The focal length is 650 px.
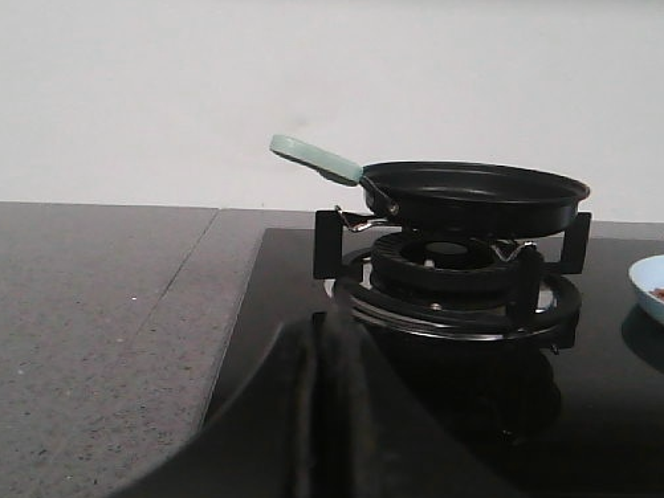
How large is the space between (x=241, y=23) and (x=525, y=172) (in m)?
0.347

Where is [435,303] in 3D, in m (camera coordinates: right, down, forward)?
(0.068, 0.036, 0.430)

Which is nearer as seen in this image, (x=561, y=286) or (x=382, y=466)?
(x=382, y=466)

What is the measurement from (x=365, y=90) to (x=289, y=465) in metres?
0.663

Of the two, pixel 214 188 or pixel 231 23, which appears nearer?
pixel 231 23

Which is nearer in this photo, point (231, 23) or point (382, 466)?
point (382, 466)

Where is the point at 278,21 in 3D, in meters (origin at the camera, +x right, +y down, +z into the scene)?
(-0.056, -0.241, 0.680)

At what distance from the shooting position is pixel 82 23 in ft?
2.217

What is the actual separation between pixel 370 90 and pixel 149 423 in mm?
483

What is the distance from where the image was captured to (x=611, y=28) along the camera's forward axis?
0.690 m

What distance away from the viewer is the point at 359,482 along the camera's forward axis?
75 millimetres

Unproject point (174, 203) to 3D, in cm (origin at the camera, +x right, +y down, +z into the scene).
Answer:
(-18.1, -5.2, 74.2)

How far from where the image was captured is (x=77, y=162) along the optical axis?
0.724 meters

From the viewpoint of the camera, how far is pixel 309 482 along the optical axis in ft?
0.279

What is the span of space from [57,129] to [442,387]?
1.798ft

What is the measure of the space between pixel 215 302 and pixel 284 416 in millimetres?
389

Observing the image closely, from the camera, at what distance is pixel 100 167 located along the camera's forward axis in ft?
2.383

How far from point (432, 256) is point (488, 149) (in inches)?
12.30

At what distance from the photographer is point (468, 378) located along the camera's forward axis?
1.196 feet

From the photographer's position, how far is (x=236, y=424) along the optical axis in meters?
0.084

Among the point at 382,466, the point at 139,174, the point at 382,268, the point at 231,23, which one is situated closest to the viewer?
the point at 382,466

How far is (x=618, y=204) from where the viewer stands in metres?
0.754

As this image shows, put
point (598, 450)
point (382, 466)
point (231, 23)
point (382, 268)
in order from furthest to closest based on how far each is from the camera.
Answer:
point (231, 23)
point (382, 268)
point (598, 450)
point (382, 466)
